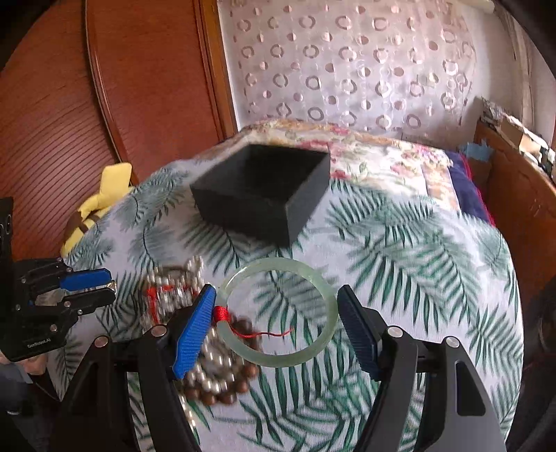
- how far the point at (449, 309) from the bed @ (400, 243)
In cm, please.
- 9.2 cm
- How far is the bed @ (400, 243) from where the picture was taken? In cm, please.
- 20.8 cm
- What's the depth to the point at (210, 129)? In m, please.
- 1.208 m
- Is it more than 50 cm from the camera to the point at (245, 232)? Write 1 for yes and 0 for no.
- 0
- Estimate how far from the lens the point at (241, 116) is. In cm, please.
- 212.2 cm
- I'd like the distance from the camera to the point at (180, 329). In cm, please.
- 7.4 cm
